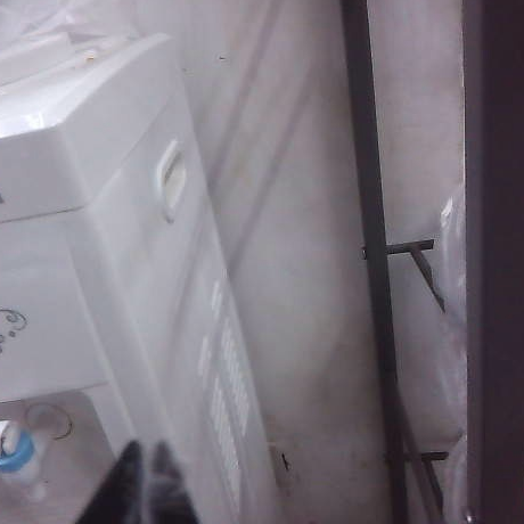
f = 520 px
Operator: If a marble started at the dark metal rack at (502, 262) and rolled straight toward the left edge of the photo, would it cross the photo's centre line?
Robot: yes
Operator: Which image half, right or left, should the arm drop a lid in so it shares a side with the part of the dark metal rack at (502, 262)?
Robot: right
